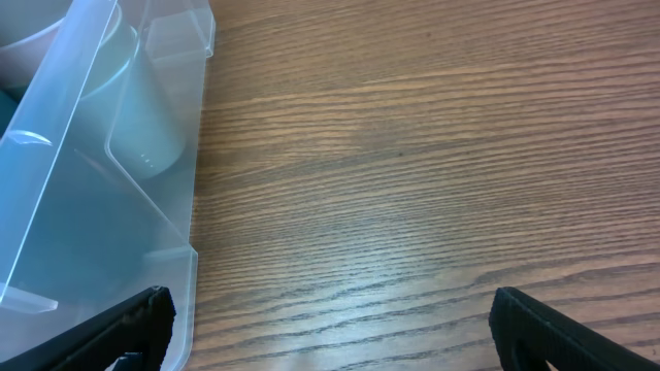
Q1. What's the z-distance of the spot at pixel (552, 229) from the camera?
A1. 19.0cm.

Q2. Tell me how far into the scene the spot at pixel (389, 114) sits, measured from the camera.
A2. 25.3cm.

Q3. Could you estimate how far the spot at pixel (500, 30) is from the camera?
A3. 28.6cm.

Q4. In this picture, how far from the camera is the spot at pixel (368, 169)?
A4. 23.0cm.

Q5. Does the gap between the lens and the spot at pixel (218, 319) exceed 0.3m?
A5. No.

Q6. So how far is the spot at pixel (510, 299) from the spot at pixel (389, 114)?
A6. 18.8cm.

